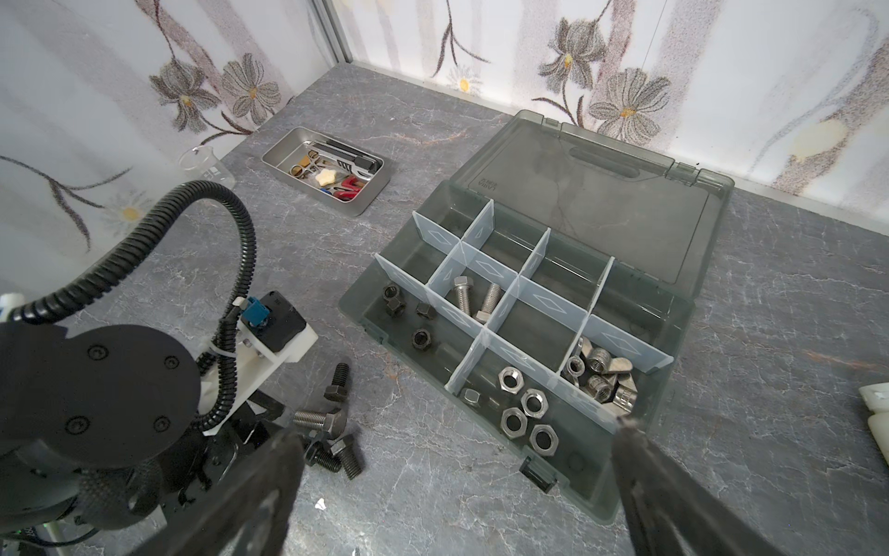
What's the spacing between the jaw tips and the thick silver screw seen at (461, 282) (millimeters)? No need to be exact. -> 261 millimeters
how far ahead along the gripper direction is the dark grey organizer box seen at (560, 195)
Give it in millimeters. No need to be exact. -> 358 millimeters
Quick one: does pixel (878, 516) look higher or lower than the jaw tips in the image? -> lower
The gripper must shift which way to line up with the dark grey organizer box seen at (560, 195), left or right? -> right
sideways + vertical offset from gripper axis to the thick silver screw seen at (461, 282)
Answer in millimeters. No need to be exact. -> right by 9 millimeters, down by 82 millimeters
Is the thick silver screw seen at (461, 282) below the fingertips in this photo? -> no
